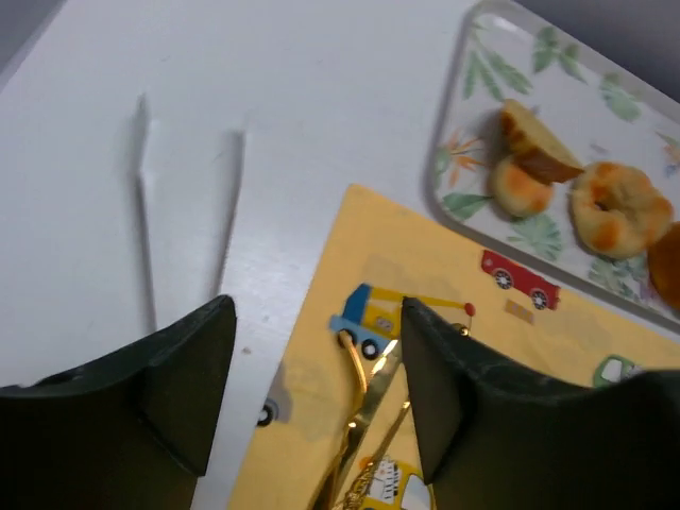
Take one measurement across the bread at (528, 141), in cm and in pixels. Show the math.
True size: about 9.1 cm
Opposite edges: (502, 113), (565, 180)
Size in the image = sqrt((565 - 502)^2 + (180 - 113)^2) = 92 px
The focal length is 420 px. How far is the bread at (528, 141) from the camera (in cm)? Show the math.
Distance = focal length * true size / size in the image = 420 * 9.1 / 92 = 41.5 cm
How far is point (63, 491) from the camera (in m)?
0.062
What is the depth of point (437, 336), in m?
0.103
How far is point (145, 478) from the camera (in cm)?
8.1
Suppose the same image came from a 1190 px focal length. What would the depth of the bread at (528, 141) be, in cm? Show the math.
Distance = focal length * true size / size in the image = 1190 * 9.1 / 92 = 117.7 cm
